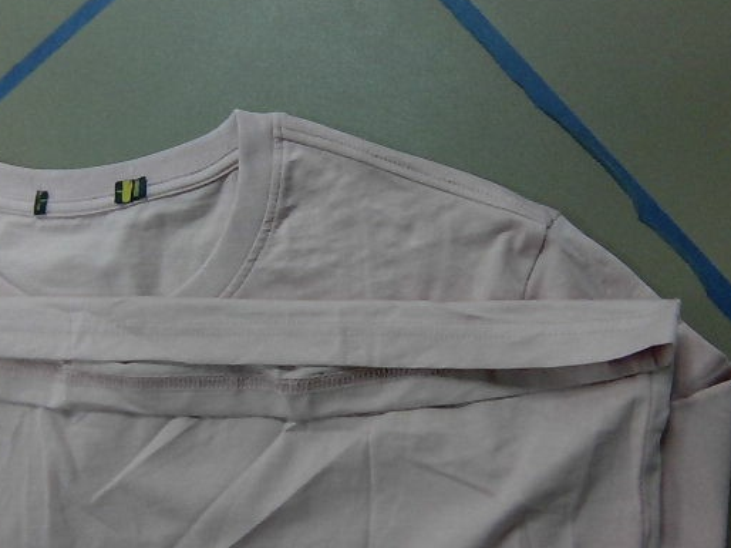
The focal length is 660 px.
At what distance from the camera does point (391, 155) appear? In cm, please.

30.3 centimetres

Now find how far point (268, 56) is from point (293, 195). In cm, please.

7.1 centimetres

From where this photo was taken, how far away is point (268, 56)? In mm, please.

320 millimetres

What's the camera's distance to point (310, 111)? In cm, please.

31.3 centimetres

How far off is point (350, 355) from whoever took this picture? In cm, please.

29.2 centimetres

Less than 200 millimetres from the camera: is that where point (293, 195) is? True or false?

false

